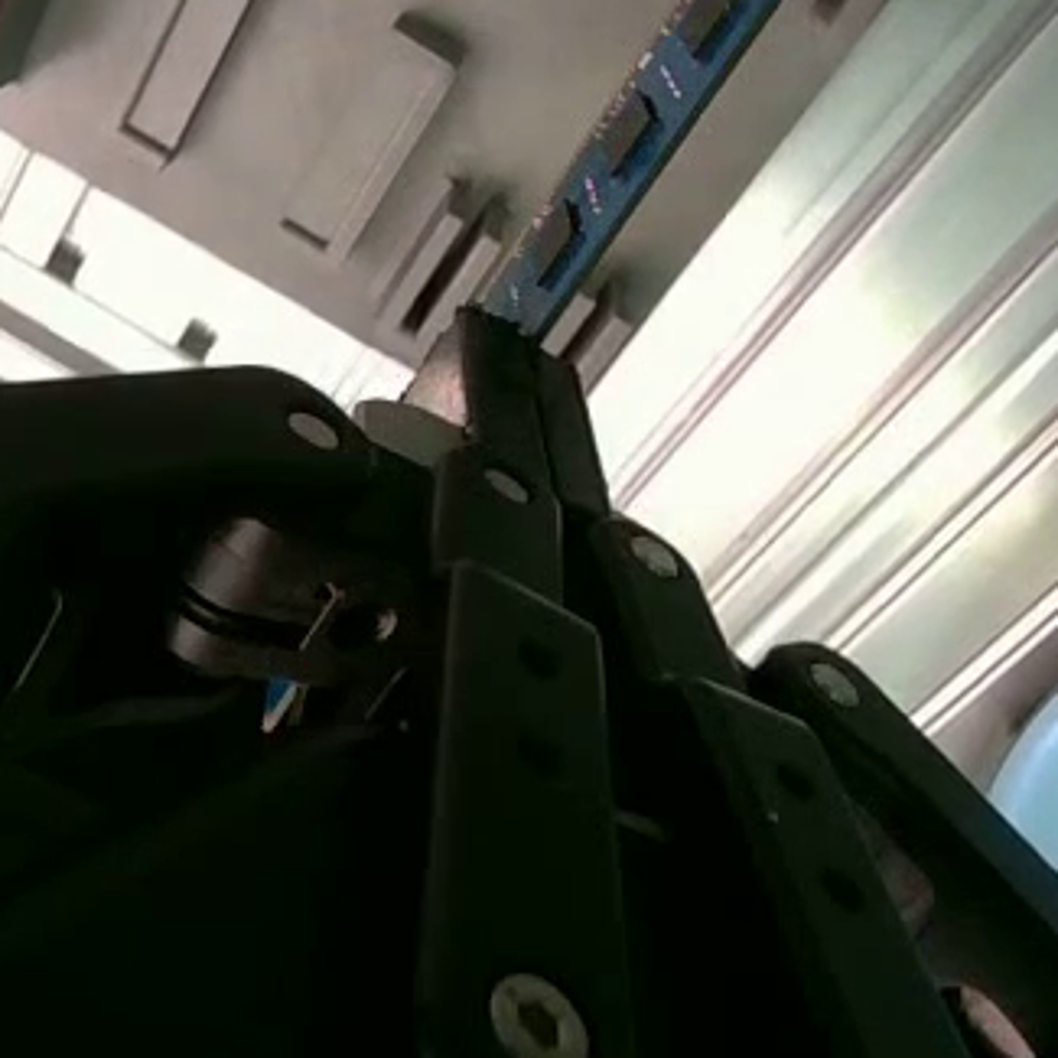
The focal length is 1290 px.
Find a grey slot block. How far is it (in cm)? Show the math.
Pixel: (382, 128)
Edge pixels: (309, 241), (436, 37)
Apparent size = √((436 − 309)² + (241 − 37)²) = 240 px
Physical size ≈ 5.6 cm
Depth = focal length × physical size / apparent size = 1290 × 5.6 / 240 = 30.1 cm
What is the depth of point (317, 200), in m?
0.307
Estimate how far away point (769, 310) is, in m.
0.323
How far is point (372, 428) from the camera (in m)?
0.134
